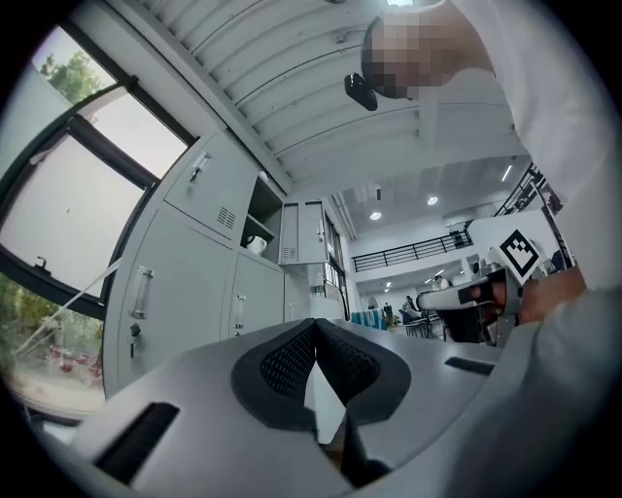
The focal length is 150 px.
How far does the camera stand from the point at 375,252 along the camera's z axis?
664.5 centimetres

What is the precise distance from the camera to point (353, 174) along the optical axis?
1818 mm

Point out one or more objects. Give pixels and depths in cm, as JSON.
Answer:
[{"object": "cup", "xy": [255, 244], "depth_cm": 61.2}]

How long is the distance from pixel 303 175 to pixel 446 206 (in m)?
7.134

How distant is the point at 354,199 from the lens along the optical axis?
517.5 cm

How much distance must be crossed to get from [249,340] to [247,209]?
0.611m

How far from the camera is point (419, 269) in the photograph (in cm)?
571.2

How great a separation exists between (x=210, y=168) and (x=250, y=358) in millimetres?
612

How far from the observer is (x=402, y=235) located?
638.8 centimetres

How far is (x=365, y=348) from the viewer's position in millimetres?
65

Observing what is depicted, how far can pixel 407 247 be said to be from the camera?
6.199 m

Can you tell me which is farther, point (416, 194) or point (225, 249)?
point (416, 194)

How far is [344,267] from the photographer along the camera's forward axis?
20.720 feet

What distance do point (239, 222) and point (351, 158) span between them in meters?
1.771

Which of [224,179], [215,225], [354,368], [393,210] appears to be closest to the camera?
[354,368]

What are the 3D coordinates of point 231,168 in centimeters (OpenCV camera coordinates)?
(-34.3, -34.0, 53.5)

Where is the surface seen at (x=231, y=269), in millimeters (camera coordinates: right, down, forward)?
(-269, 72, 453)
